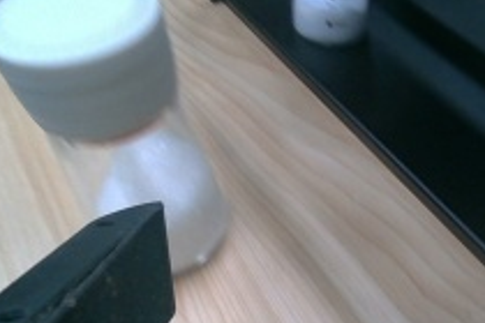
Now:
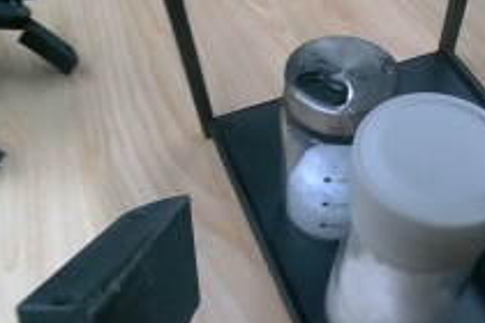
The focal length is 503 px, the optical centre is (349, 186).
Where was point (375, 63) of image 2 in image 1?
out of view
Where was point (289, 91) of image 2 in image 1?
out of view
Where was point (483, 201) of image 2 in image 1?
out of view
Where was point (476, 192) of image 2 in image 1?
out of view
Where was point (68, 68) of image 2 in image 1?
out of view
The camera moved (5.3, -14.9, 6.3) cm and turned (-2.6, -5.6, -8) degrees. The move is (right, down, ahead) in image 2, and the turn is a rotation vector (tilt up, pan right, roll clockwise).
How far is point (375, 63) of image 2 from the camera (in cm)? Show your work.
Same point in image 1: out of view, so can't triangulate
Depth by eye ≈ 23.7 cm
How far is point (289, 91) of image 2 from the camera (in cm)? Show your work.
Same point in image 1: out of view, so can't triangulate
Depth by eye ≈ 22.5 cm
